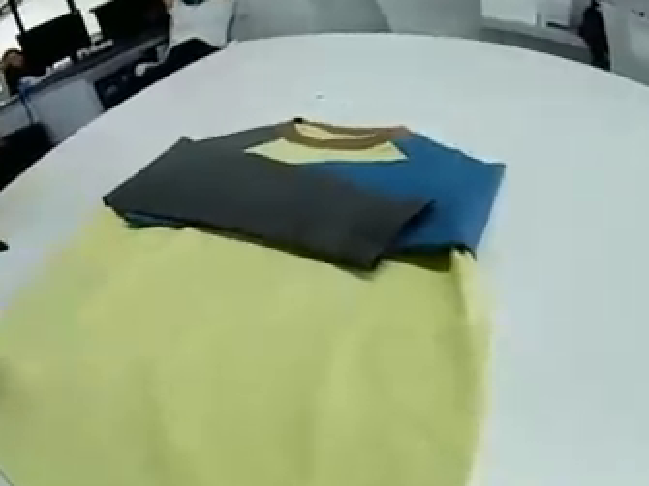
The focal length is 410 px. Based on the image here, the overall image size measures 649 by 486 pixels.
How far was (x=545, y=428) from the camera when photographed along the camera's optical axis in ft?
0.709

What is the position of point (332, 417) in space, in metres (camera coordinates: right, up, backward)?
(0.007, -0.109, -0.241)

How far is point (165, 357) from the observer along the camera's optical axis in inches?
11.90

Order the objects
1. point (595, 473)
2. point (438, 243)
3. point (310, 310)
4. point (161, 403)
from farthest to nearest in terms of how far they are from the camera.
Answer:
point (438, 243)
point (310, 310)
point (161, 403)
point (595, 473)

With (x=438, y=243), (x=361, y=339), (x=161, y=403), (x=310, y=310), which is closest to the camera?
(x=161, y=403)

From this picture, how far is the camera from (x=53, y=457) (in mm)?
219

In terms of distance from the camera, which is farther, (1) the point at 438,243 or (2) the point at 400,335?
(1) the point at 438,243

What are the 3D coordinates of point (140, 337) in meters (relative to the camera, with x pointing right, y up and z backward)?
(-0.163, -0.080, -0.329)

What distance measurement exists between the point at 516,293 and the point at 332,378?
0.188m

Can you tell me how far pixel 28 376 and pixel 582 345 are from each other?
0.499 metres

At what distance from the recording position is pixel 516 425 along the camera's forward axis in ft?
0.731

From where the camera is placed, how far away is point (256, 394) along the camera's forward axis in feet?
0.861

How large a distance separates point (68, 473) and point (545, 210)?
578 mm

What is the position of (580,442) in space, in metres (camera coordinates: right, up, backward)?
(0.171, -0.111, -0.202)

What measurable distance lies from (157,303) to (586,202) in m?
0.565

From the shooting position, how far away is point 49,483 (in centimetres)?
20.0

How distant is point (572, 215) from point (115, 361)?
1.797 ft

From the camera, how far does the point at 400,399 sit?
0.248 m

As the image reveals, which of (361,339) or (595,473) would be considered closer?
(595,473)

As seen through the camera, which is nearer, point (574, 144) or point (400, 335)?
point (400, 335)

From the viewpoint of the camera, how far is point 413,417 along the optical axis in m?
0.235

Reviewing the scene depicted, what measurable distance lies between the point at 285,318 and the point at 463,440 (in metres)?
0.172

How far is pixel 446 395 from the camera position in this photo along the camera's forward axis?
0.247 meters
